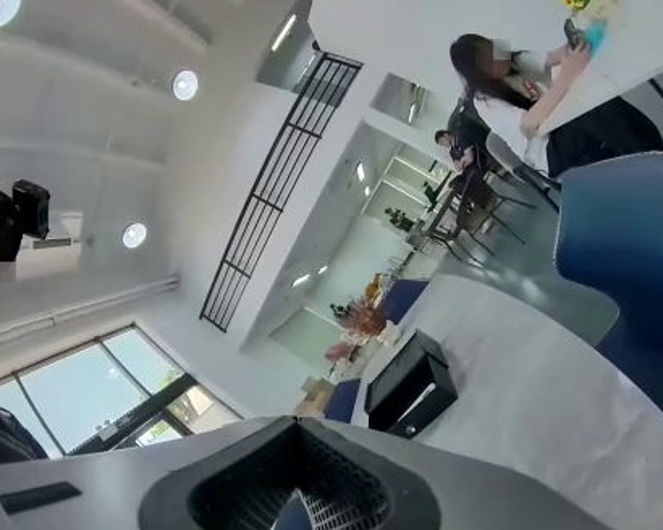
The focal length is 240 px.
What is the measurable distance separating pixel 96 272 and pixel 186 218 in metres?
2.136

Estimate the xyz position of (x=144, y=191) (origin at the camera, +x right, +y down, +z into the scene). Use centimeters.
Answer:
(-360.3, -157.2, 397.9)

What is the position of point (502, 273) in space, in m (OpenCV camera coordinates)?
(1.436, 0.042, 1.899)

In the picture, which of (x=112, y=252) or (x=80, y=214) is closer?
(x=80, y=214)

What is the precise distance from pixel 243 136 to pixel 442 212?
3.635 m

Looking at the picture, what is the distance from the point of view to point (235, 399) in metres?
3.578

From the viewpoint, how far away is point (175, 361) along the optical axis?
3683 mm

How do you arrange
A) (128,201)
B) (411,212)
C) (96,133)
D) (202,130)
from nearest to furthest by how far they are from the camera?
(96,133) < (128,201) < (202,130) < (411,212)

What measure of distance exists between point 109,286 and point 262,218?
11.037 feet

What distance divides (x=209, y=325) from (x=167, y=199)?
9.525ft

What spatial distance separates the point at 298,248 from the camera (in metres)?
4.612

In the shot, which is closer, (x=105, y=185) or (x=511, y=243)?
(x=511, y=243)

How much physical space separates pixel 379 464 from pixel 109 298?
5.250 meters

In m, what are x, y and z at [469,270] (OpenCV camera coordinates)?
(1.490, 0.034, 2.527)

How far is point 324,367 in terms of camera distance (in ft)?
18.143

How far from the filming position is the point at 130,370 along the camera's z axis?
3019 mm

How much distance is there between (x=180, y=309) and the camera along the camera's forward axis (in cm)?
471.4

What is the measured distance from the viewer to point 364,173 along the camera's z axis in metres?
5.182

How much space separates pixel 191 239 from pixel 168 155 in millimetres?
1862

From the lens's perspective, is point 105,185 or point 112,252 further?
point 112,252

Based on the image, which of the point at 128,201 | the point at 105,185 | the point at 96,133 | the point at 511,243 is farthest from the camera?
the point at 128,201

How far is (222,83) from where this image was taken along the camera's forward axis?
12.932 ft

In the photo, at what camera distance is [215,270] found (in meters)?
4.692
